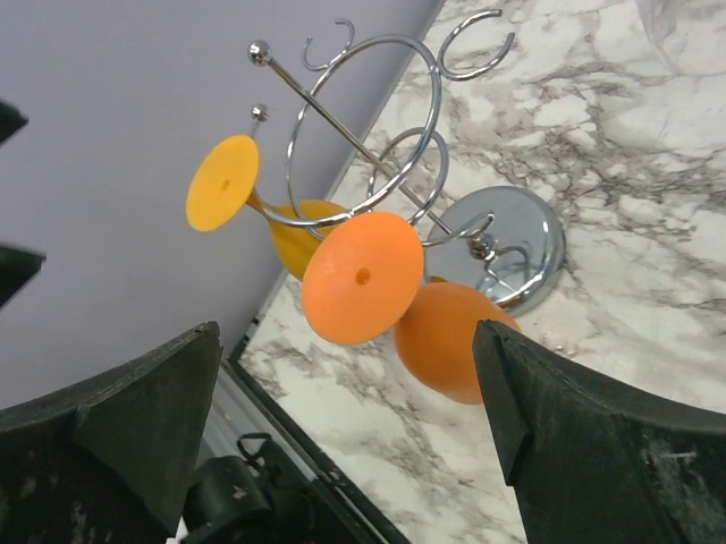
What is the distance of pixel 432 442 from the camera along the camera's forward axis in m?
0.43

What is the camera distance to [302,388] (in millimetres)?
555

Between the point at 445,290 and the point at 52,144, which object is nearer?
the point at 445,290

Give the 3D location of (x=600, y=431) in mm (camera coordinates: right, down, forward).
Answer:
(39, 26, 73)

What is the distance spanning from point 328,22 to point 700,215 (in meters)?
0.51

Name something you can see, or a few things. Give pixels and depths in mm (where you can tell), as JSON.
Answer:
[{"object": "small rack", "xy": [505, 238], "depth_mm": 441}, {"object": "yellow glass", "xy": [224, 183]}, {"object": "orange wine glass", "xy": [363, 275]}]

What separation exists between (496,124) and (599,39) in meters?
0.14

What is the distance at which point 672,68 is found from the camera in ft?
1.38

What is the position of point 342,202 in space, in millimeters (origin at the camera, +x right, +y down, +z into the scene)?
(-35, -104, 636)

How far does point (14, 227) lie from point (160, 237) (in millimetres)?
149

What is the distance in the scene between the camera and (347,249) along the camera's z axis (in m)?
0.24

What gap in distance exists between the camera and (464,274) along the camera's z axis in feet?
1.53

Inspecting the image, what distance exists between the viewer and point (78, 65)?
1.473ft

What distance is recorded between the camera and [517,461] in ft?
0.38

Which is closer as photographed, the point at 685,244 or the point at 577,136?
the point at 685,244

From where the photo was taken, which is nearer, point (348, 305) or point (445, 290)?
point (348, 305)

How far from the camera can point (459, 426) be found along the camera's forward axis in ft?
1.38

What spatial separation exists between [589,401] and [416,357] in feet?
0.65
